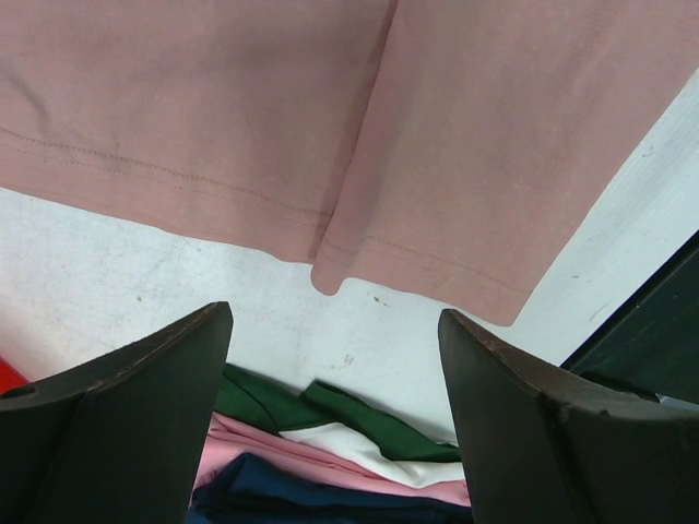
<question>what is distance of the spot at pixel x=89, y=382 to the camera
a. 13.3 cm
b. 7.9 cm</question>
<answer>b. 7.9 cm</answer>
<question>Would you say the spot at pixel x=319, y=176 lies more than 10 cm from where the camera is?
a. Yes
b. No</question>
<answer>a. Yes</answer>
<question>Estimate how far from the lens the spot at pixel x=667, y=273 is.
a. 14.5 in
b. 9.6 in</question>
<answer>b. 9.6 in</answer>
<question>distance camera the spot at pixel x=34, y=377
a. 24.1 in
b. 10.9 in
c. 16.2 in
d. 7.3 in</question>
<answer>b. 10.9 in</answer>
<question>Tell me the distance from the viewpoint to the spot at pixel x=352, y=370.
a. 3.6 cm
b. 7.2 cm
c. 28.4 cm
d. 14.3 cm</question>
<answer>c. 28.4 cm</answer>
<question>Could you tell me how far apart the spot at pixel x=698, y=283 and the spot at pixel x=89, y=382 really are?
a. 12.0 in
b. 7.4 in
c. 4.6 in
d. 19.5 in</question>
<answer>a. 12.0 in</answer>
